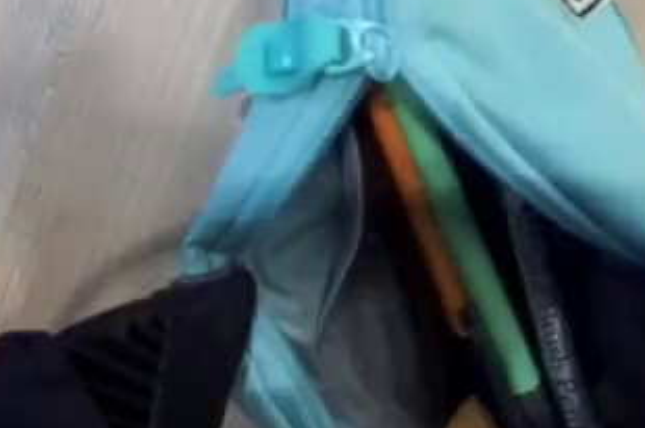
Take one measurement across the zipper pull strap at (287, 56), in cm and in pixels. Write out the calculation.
Actual size ~ 4.0 cm
Edge pixels: (230, 65), (391, 41)
Size in pixels = sqrt((391 - 230)**2 + (65 - 41)**2) = 163 px
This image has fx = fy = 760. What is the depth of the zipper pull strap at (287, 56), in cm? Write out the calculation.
Distance from the camera = focal length * actual size / size in pixels = 760 * 4.0 / 163 = 18.7 cm
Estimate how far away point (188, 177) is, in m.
0.254
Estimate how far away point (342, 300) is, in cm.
22.3
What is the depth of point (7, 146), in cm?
25.2
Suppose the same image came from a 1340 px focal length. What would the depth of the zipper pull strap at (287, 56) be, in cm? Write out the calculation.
Distance from the camera = focal length * actual size / size in pixels = 1340 * 4.0 / 163 = 32.9 cm
